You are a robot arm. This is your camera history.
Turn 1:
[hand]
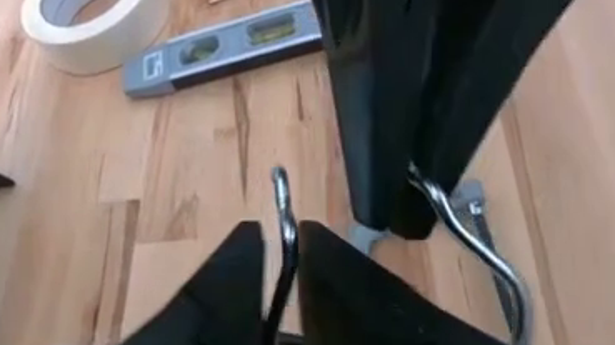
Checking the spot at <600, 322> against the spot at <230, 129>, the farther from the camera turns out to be the spot at <230, 129>.
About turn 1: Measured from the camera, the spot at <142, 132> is 36.9 cm away.
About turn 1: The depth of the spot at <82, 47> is 38.0 cm.
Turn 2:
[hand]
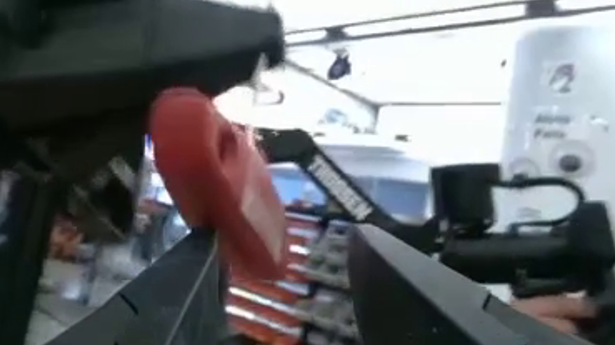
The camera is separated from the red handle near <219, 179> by 10.4 cm.
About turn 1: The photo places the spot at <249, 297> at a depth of 7.3 cm.
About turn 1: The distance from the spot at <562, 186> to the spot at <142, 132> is 26.0 cm.
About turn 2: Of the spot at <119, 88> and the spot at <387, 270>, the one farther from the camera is the spot at <119, 88>.
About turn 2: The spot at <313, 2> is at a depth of 353.5 cm.
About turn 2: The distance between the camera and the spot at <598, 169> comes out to 155.8 cm.
